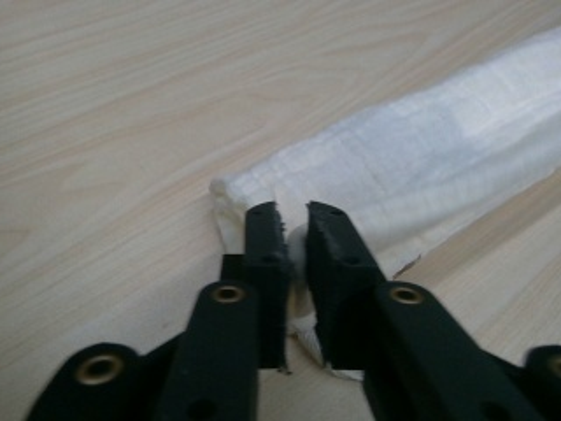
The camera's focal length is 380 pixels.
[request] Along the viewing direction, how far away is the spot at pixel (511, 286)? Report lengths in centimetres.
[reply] I'd estimate 14.7 centimetres.
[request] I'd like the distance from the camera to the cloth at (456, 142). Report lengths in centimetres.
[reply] It's roughly 17.3 centimetres from the lens.
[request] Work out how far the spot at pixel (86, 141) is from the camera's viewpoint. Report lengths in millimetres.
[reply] Roughly 177 millimetres.
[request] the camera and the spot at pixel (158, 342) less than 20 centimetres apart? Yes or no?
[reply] yes
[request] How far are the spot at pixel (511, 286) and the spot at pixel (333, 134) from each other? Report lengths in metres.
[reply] They're about 0.093 metres apart.
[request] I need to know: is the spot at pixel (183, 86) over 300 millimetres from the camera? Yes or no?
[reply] no
